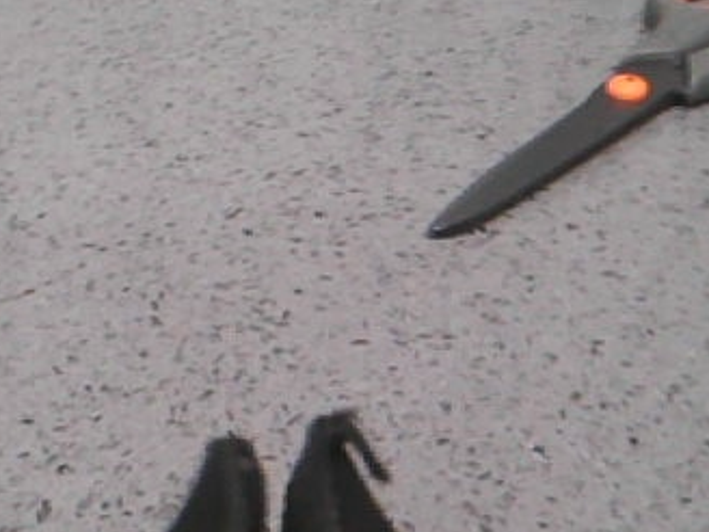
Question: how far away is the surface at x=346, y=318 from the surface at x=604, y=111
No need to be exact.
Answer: 11 centimetres

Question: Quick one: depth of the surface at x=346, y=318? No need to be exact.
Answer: 21 centimetres

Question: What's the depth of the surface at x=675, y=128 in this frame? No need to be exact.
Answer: 28 centimetres

